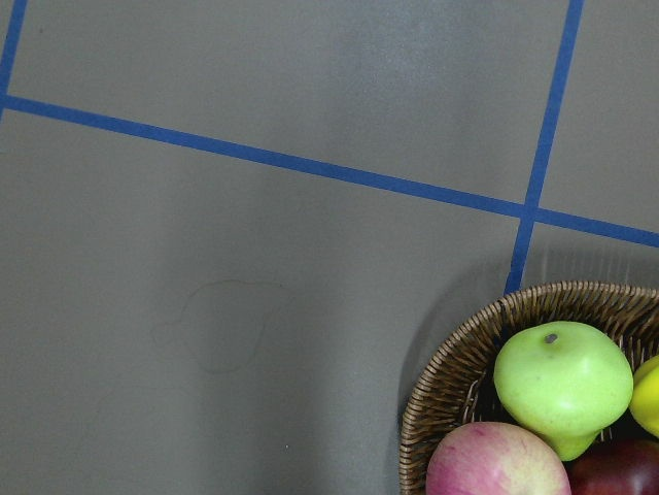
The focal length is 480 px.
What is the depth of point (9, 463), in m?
0.36
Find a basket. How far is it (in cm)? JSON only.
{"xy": [454, 394], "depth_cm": 33.0}
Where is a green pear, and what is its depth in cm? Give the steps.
Position in the image: (563, 376)
Endpoints: (519, 423), (606, 335)
Size in the image = √((606 - 519)² + (423 - 335)²) = 124 px
Actual size ≈ 7.5 cm
Depth = focal length · actual size / size in the image = 480 · 7.5 / 124 = 29.0 cm
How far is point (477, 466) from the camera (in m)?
0.28
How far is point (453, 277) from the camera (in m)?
0.34
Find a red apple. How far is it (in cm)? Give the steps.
Position in the image: (486, 458)
Endpoints: (431, 458), (558, 458)
Size in the image = 558 - 431 = 127 px
Actual size ≈ 7.4 cm
Depth = focal length · actual size / size in the image = 480 · 7.4 / 127 = 28.0 cm
